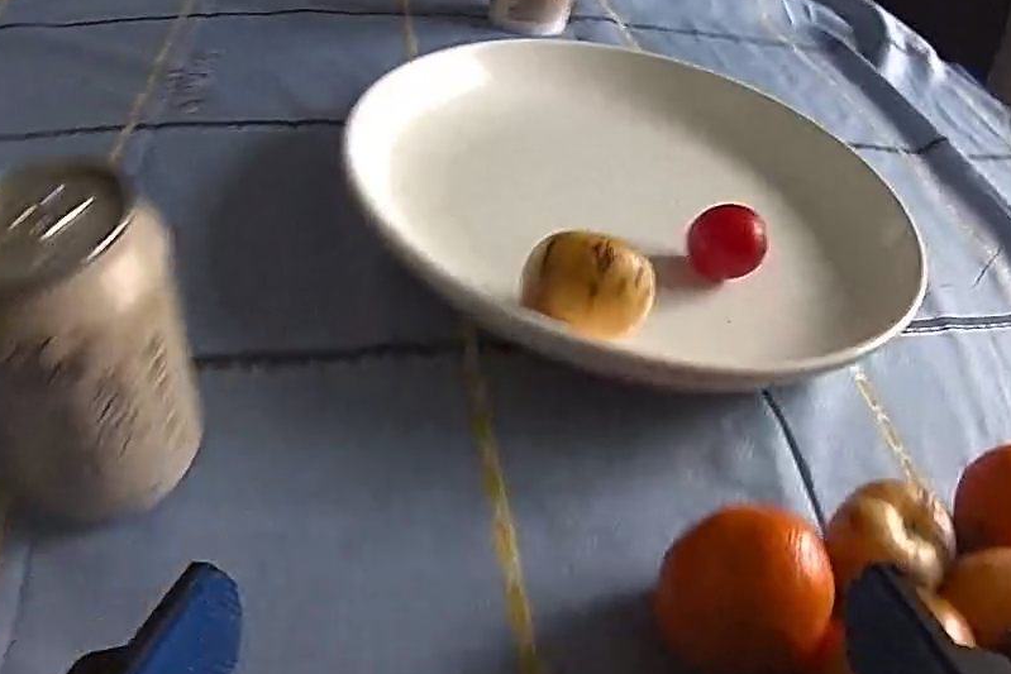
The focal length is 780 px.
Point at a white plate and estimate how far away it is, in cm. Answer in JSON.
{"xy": [553, 135], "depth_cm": 38.4}
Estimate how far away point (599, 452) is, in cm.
25.3
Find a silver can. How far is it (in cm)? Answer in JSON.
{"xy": [72, 350], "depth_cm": 15.6}
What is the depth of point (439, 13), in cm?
50.6
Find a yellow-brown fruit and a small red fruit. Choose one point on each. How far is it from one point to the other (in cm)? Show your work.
Yellow-brown fruit: pixel (591, 283), depth ≈ 24.2 cm
Small red fruit: pixel (726, 243), depth ≈ 30.2 cm
Difference across the image ≈ 6.3 cm
Depth difference = 30.2 - 24.2 = 6.0 cm
Distance = √(difference across the image² + depth difference²) = √(6.3² + 6.0²) = 8.7 cm
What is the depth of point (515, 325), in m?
0.240
